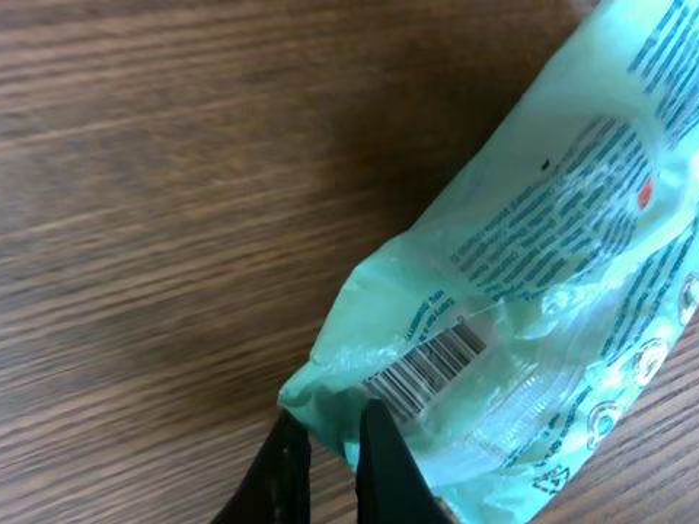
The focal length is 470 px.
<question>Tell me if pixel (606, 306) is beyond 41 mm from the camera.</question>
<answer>yes</answer>
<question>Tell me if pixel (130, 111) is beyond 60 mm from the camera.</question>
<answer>yes</answer>
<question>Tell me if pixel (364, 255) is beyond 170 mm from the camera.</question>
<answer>no</answer>
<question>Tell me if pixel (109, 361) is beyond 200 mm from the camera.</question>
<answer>no</answer>
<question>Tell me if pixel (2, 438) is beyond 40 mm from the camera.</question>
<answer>yes</answer>
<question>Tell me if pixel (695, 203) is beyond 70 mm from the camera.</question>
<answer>yes</answer>
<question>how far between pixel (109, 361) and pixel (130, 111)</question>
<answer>about 48 mm</answer>
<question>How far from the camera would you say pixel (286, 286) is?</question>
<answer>about 101 mm</answer>
